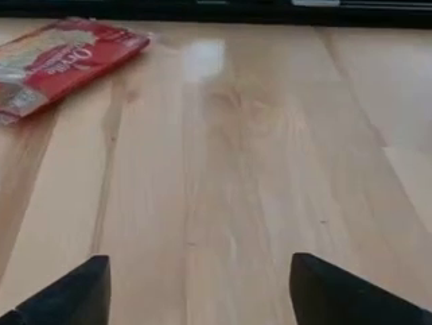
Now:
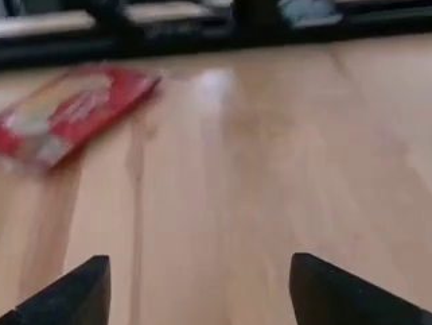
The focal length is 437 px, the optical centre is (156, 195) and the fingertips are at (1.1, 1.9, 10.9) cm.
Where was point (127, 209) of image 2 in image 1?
[96, 168]
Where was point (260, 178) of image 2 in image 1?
[236, 154]
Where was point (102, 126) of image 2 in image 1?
[82, 82]
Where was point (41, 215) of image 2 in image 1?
[6, 164]
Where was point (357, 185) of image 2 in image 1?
[331, 171]
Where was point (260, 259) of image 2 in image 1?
[224, 234]
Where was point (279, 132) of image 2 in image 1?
[262, 111]
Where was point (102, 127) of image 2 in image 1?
[82, 83]
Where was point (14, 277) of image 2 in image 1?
out of view
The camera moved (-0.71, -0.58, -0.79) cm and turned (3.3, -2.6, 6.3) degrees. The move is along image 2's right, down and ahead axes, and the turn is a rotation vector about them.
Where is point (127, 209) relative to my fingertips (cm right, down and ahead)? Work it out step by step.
Same point in image 1: (96, 168)
Lens distortion: small
With the camera's turn undone = (96, 168) rotated by (-3.3, 2.6, -6.3) degrees = (115, 199)
Parallax in x = 115 - 127 = -12 px
Pixels from centre = 115 - 156 = -41 px
Depth = (focal length × move right - pixels from centre × move ahead) / parallax = (437 × (-0.71) - (-41) × (-0.79)) / (-12) = (-310.27 - 32.39) / (-12) = -342.66 / (-12) = 28.6 cm
Right of the camera = (x - centre x) × depth / focal length = (127 - 156) × 28.6 / 437 = -1.9 cm
Down from the camera = (y - centre y) × depth / focal length = (209 - 195) × 28.6 / 437 = 0.9 cm
Offset = (right, down, depth) - fingertips = (-1.9, 0.9, 28.6) - (1.1, 1.9, 10.9) = (-3.0, -1.0, 17.7) cm
Between the fingers? no
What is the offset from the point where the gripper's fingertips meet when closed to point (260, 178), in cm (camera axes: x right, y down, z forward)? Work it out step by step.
Same point in image 1: (236, 154)
Lens distortion: small
With the camera's turn undone = (236, 154) rotated by (-3.3, 2.6, -6.3) degrees = (253, 169)
Parallax in y = 169 - 178 = -9 px, too small to triangulate
Depth by eye ≈ 29.9 cm
Right of the camera = (x - centre x) × depth / focal length = (260 - 156) × 29.9 / 437 = 7.1 cm
Down from the camera = (y - centre y) × depth / focal length = (178 - 195) × 29.9 / 437 = -1.2 cm
Offset = (right, down, depth) - fingertips = (7.1, -1.2, 29.9) - (1.1, 1.9, 10.9) = (6.0, -3.1, 19.0) cm
Between the fingers? no
